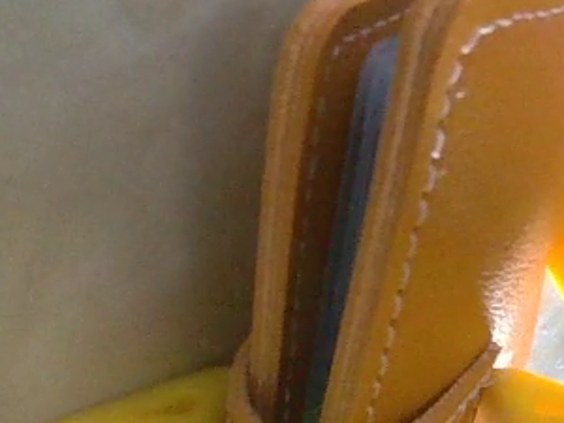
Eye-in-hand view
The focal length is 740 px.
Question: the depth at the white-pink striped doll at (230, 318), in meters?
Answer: no white-pink striped doll visible

